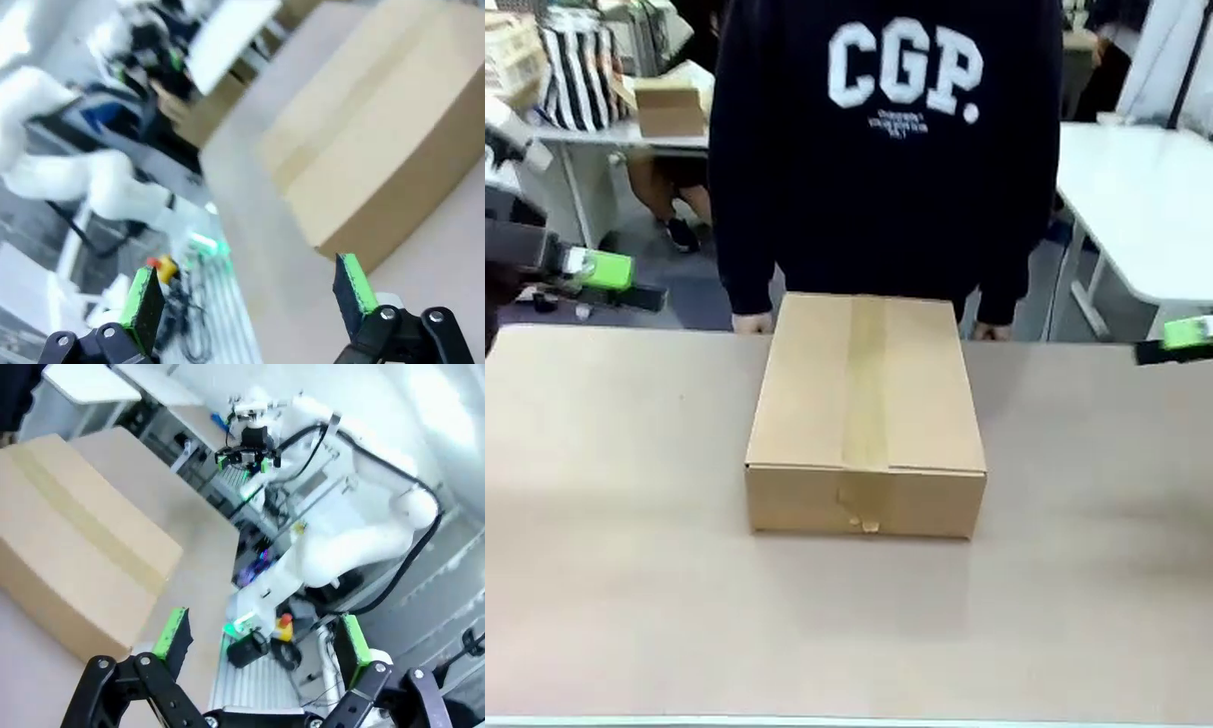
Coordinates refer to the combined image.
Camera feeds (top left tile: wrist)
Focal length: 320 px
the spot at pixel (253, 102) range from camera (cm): 89.3
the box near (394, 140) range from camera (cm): 31.7
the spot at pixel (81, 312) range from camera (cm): 95.7
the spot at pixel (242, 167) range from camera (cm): 76.1
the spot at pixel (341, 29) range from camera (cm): 70.9
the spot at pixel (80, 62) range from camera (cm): 432.5
